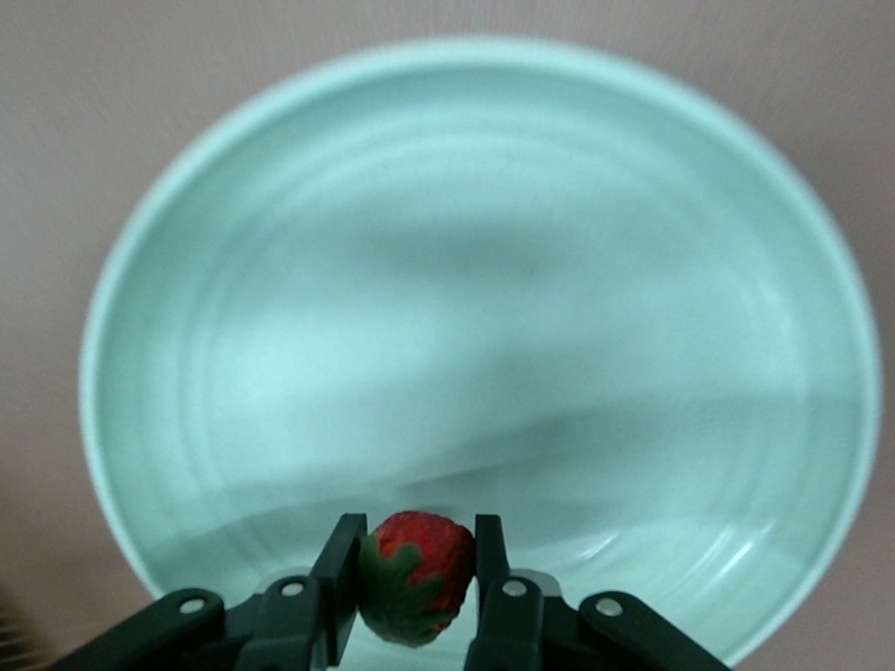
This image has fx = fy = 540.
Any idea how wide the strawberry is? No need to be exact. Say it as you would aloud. twenty-seven millimetres
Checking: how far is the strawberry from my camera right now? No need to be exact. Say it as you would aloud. one hundred twenty-seven millimetres
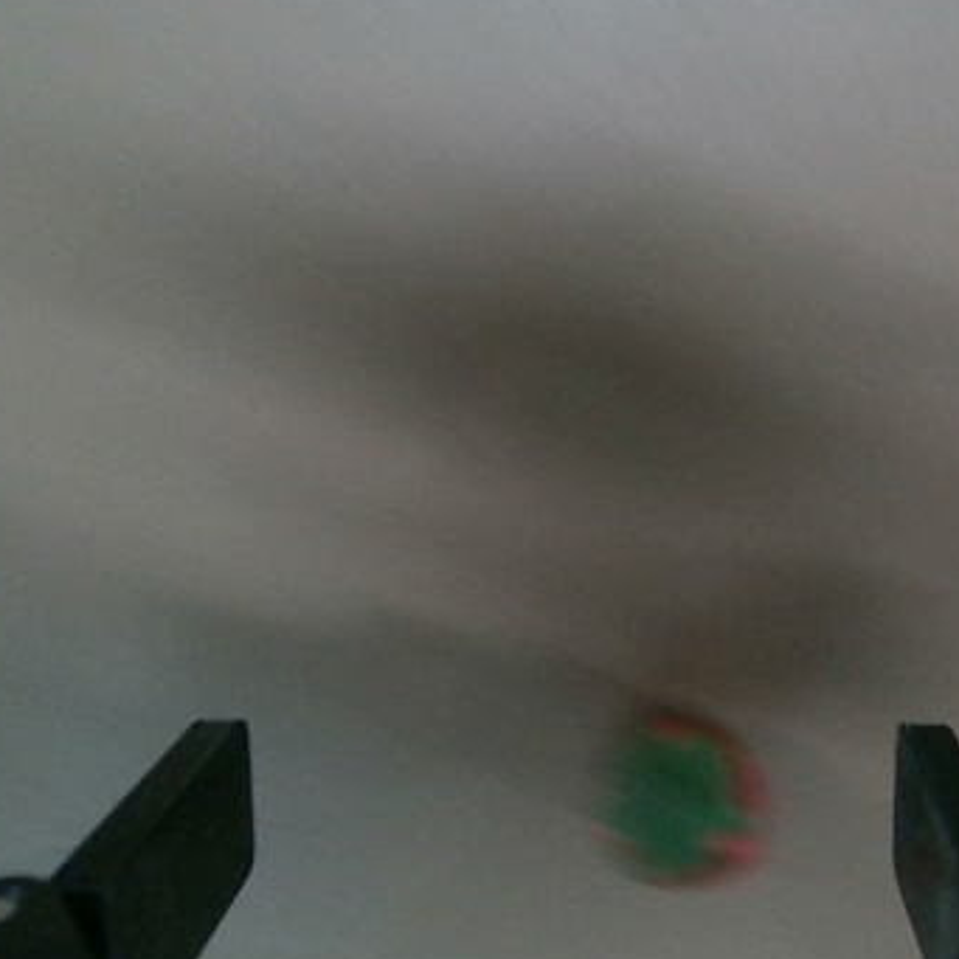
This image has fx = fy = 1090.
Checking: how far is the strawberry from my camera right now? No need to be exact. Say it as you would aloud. two hundred twenty-five millimetres
